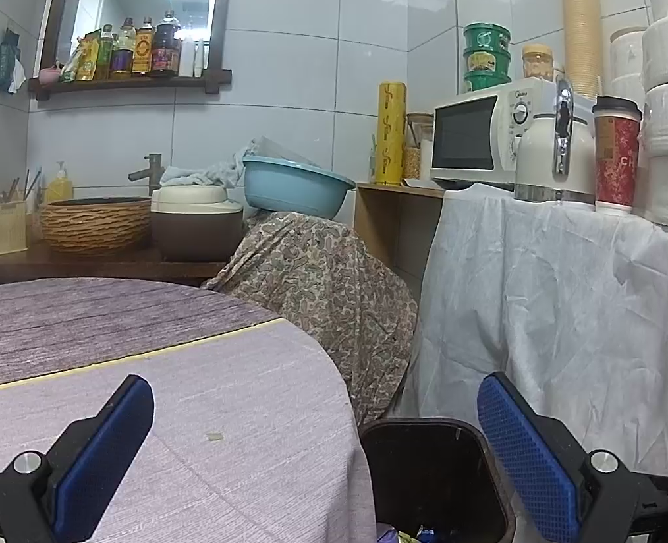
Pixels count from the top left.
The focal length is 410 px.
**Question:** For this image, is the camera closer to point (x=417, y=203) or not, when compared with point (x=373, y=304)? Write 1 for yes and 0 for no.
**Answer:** 0

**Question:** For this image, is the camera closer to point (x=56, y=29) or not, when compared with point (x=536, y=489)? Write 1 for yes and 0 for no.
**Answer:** 0

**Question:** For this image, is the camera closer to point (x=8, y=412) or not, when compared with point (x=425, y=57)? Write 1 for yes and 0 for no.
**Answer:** 1

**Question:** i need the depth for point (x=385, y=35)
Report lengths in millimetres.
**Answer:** 1406 mm

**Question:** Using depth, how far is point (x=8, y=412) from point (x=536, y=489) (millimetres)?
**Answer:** 422 mm

